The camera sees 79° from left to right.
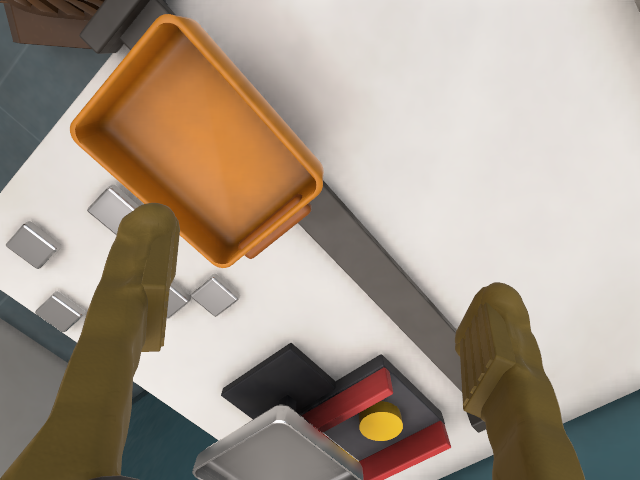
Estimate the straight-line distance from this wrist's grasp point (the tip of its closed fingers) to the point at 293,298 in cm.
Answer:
26.2

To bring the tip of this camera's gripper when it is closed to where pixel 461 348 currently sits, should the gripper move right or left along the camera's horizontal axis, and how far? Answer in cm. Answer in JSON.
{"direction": "right", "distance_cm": 4.6}

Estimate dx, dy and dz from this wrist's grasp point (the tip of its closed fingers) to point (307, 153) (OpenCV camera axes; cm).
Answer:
(-1.1, -7.0, 11.5)

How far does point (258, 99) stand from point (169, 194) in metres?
0.10

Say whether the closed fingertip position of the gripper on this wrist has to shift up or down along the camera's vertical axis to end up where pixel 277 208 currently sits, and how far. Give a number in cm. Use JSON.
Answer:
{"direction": "up", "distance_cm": 3.6}

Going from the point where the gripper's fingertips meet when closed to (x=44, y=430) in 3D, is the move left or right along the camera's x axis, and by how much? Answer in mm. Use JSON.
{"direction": "left", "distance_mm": 44}

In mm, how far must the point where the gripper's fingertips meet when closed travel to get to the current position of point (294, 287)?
254

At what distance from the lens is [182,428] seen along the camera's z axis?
1.16 metres

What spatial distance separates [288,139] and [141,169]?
0.361 feet

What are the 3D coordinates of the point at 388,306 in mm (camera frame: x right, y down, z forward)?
(67, 65, 374)

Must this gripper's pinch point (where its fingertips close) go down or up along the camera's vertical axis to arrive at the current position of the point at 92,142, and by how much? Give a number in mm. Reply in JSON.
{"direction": "up", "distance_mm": 74}

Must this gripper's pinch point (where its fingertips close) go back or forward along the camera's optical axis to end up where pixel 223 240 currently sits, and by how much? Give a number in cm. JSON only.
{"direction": "forward", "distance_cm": 15.8}

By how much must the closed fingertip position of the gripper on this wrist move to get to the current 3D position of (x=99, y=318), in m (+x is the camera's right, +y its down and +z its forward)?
(-0.049, 0.003, -0.055)

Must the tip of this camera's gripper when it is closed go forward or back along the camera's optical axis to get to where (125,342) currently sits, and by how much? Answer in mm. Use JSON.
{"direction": "back", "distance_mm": 57}

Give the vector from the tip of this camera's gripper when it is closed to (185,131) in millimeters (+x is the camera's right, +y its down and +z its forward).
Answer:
(-93, -86, 125)

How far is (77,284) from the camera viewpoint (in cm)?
39.0

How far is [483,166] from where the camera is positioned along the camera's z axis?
0.33 m

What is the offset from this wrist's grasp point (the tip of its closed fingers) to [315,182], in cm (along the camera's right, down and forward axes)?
(-0.5, -5.2, 12.3)

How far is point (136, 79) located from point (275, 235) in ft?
0.43

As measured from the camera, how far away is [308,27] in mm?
282
